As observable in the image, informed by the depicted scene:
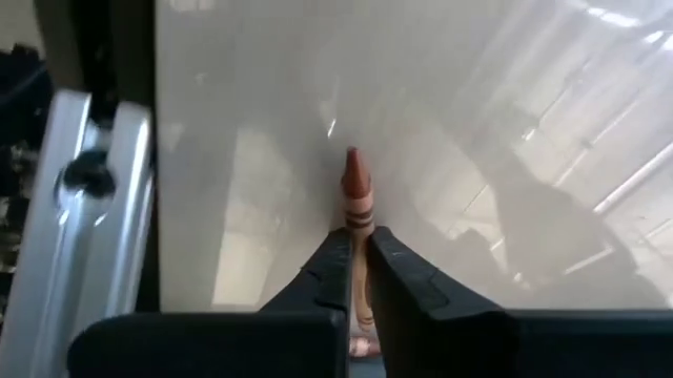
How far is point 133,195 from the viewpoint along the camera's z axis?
71mm

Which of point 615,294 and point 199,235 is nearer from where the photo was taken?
point 199,235

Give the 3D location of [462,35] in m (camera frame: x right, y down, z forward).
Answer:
(0.024, -0.029, 0.063)

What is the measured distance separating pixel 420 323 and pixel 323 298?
1.8 centimetres

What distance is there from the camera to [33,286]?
0.066 m

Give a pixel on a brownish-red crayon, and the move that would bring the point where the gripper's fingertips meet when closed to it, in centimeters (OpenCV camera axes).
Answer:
(355, 194), offset (-0.5, -1.7, -2.3)

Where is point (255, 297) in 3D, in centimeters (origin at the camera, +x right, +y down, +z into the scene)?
(-2.7, 3.7, 11.5)

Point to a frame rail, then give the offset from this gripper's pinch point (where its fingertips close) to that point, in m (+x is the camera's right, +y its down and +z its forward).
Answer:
(73, 210), offset (-0.064, -0.014, -0.040)

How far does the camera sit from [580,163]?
0.090m

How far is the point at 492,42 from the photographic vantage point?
0.212 feet

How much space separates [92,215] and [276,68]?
50mm

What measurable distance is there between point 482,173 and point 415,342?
47mm

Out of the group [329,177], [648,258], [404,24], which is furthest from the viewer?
[648,258]

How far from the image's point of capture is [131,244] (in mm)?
74

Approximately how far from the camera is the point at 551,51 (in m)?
0.068

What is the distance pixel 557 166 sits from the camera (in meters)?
0.089

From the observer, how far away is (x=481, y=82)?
2.76 inches

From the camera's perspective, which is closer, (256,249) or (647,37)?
(647,37)

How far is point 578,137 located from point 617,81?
1.4 cm
